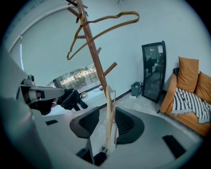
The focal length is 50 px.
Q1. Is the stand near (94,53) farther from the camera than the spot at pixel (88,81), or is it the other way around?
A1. spot at pixel (88,81)

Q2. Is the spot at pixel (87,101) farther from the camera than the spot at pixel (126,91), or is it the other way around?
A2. spot at pixel (126,91)

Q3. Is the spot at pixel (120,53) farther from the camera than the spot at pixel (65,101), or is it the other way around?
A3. spot at pixel (120,53)

